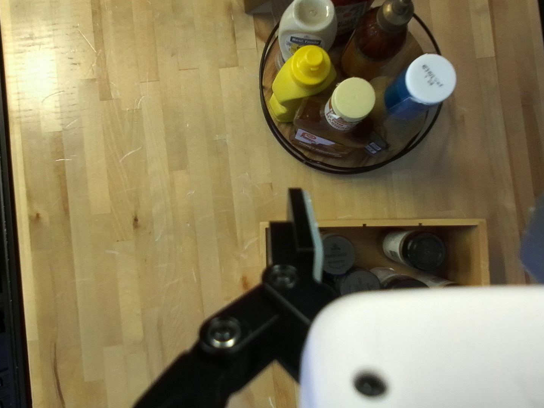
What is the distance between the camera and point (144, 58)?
approx. 21.5 in
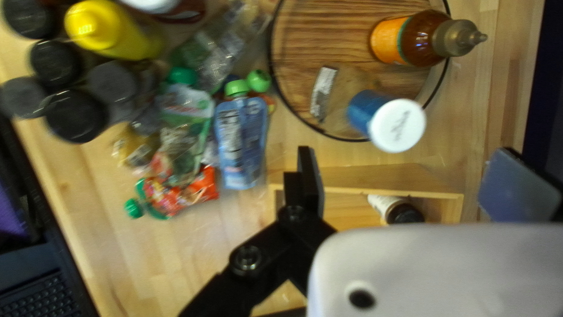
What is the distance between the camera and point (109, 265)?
approx. 19.8 in
